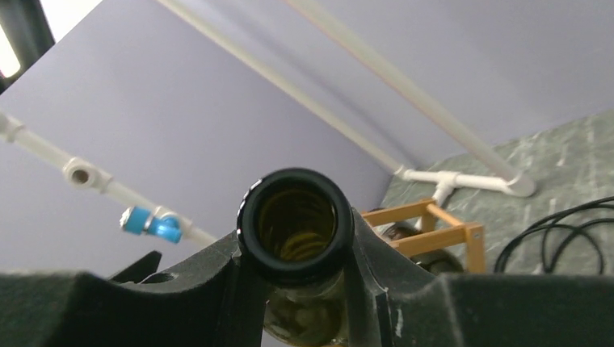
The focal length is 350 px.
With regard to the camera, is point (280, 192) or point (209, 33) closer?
point (280, 192)

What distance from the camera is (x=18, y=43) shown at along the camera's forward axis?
2429mm

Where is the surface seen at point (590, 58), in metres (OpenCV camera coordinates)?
(0.414, -0.168, 0.486)

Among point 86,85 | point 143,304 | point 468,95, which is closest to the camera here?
point 143,304

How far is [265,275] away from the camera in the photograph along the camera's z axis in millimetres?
100

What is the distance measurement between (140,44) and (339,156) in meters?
0.582

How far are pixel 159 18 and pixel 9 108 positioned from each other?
1.243 ft

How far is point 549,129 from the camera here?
2.006ft

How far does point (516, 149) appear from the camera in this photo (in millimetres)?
655

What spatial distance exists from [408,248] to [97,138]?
2.312ft

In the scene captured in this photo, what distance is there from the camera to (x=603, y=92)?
0.515m

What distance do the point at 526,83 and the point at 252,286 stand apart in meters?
0.635

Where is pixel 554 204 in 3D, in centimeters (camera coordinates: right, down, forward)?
(37.8, 4.8, 51.6)

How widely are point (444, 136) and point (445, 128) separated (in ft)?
0.967

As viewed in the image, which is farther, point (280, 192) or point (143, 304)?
point (280, 192)

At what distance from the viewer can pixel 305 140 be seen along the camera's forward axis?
3.205 ft

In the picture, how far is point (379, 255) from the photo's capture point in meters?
0.090

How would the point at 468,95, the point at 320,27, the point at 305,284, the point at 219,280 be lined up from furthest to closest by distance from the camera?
the point at 468,95
the point at 320,27
the point at 305,284
the point at 219,280

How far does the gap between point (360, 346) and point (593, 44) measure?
1.943 feet

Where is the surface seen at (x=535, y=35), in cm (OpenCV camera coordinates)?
(34.2, -20.6, 50.2)

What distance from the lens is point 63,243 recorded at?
2.351 feet

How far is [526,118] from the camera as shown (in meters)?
0.630

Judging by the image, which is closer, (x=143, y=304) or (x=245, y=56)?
(x=143, y=304)
